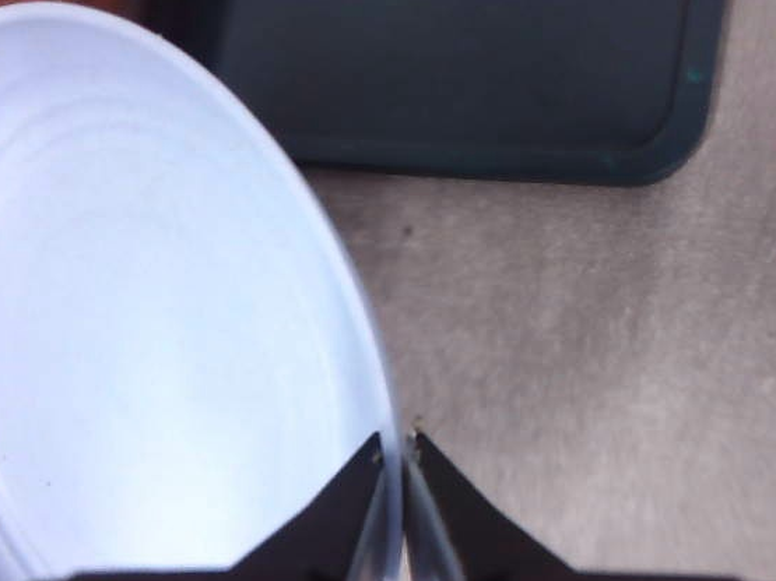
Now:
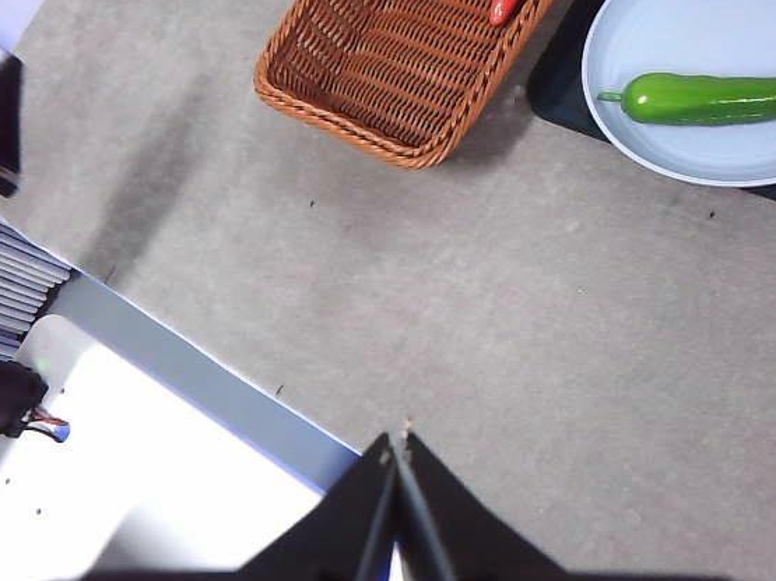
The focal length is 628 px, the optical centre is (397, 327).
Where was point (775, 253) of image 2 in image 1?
[504, 264]
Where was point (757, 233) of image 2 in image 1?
[472, 242]
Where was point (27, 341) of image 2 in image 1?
out of view
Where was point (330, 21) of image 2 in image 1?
out of view
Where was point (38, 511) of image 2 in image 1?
out of view
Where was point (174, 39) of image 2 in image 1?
out of view
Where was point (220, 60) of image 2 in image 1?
out of view
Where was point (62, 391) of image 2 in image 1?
out of view
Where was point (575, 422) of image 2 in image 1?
out of view
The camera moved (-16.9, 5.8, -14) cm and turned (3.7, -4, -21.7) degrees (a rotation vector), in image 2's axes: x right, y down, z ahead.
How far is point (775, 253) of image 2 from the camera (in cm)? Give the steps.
In image 1: (504, 264)
Lens distortion: small
Without the rotation = (504, 264) rotated by (-3.7, 4, 21.7) degrees = (557, 356)
Shift in x = 557 − 775 = -218 px
Pixels from centre = 557 − 397 = 160 px
Depth = (focal length × move right − pixels from centre × move ahead) ÷ shift = (628 × (-16.9) − 160 × (-14)) ÷ (-218) = (-10613.2 − (-2240)) ÷ (-218) = -8373.2 ÷ (-218) = 38.4 cm
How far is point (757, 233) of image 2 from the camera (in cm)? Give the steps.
In image 1: (472, 242)
Lens distortion: small
Without the rotation = (472, 242) rotated by (-3.7, 4, 21.7) degrees = (534, 323)
Shift in x = 534 − 757 = -223 px
Pixels from centre = 534 − 397 = 137 px
Depth = (focal length × move right − pixels from centre × move ahead) ÷ shift = (628 × (-16.9) − 137 × (-14)) ÷ (-223) = (-10613.2 − (-1918)) ÷ (-223) = -8695.2 ÷ (-223) = 39.0 cm
